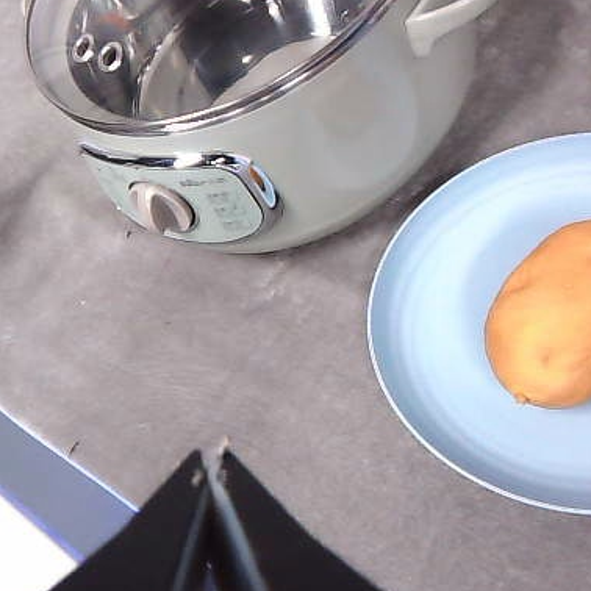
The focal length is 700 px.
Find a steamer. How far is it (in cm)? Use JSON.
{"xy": [275, 132], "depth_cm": 34.4}
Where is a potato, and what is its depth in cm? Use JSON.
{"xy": [574, 311], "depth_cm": 30.6}
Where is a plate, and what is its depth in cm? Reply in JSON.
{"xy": [451, 382], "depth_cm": 36.9}
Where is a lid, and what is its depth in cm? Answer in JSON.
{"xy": [216, 30], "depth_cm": 50.4}
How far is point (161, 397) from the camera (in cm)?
44.4
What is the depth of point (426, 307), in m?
0.391
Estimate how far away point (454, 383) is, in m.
0.369
